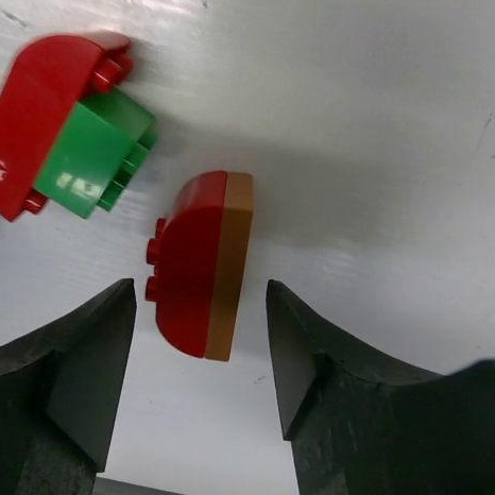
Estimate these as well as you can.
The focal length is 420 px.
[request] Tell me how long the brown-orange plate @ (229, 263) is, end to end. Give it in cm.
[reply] 7cm
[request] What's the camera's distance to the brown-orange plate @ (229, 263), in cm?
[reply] 13cm
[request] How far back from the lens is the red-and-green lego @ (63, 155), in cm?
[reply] 12cm
